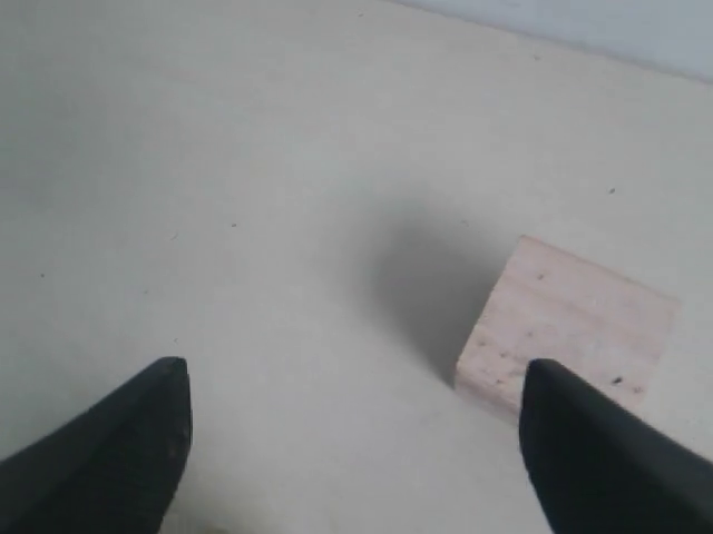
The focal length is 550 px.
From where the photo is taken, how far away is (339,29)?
0.344 metres

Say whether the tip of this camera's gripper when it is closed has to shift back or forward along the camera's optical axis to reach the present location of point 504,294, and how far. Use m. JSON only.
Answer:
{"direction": "forward", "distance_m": 0.085}

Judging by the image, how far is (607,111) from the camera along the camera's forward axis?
0.954ft

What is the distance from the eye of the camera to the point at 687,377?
24.0 cm

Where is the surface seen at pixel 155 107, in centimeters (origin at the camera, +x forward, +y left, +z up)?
(34.8, 12.6, 8.7)

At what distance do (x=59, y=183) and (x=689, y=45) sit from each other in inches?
14.06

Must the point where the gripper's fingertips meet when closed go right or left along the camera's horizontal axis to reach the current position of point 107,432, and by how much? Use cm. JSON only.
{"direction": "left", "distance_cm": 3.9}

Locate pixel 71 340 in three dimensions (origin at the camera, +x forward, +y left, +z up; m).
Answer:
(0.299, 0.153, -0.051)

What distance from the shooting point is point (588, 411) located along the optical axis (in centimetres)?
9.3

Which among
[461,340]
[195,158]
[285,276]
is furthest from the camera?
[195,158]

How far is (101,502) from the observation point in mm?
81

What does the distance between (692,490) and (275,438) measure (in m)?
0.215

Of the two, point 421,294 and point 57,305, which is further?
point 57,305

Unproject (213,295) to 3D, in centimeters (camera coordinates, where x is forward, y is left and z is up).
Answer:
(29.3, 7.5, -2.7)

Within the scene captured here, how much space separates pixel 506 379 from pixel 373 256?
0.357 feet

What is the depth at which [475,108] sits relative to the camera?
30.6cm

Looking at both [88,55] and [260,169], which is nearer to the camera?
[260,169]

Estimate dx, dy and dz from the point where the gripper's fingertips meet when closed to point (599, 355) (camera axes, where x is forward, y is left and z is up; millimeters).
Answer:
(71, -83, -4)

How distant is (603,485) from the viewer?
0.086m

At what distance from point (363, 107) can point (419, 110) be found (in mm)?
33

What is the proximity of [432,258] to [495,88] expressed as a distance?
10.6cm

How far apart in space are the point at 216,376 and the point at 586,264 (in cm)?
18.1

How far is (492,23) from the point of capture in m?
0.322

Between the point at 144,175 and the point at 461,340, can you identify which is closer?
the point at 461,340

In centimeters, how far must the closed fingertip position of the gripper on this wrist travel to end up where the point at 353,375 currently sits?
14.8

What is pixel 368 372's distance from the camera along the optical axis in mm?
264

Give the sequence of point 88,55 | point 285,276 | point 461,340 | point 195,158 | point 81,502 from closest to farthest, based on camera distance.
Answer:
point 81,502 → point 461,340 → point 285,276 → point 195,158 → point 88,55
